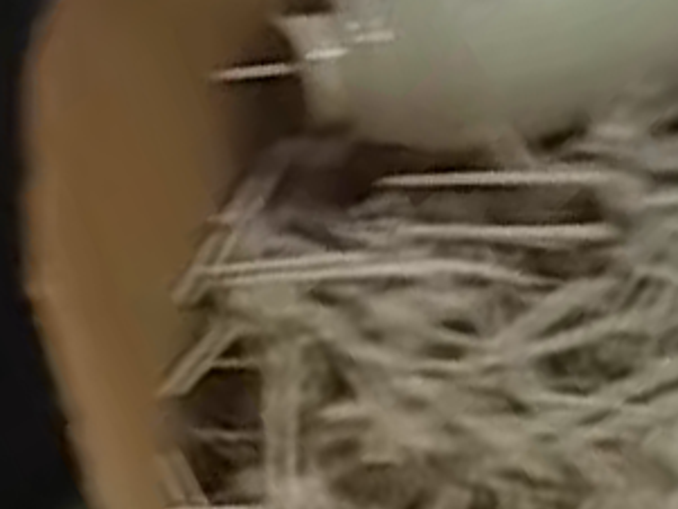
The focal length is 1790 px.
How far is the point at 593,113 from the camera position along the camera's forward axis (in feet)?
3.379

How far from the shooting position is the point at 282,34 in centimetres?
104.8

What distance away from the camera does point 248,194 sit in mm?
1100

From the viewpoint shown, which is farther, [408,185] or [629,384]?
[408,185]

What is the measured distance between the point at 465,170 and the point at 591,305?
114mm

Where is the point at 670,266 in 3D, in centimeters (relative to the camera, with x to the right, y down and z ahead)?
(18.0, 0.7, 98.2)

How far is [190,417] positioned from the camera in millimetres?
1055

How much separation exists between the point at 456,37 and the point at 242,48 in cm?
13.0

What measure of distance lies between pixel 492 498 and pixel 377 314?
11.7 centimetres

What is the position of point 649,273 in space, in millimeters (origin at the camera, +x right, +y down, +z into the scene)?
(167, 10, 970)

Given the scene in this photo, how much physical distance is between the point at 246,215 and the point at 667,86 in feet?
0.861

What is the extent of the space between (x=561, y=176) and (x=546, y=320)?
0.090 meters

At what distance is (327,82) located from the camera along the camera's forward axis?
1.031 metres

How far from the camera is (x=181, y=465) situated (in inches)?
40.16

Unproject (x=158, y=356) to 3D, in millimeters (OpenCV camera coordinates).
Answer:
(-105, 60, 1040)

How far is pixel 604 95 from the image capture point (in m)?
1.026

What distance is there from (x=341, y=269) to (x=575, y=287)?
0.433ft

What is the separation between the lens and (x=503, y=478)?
3.084 feet

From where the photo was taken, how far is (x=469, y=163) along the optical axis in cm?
103.7
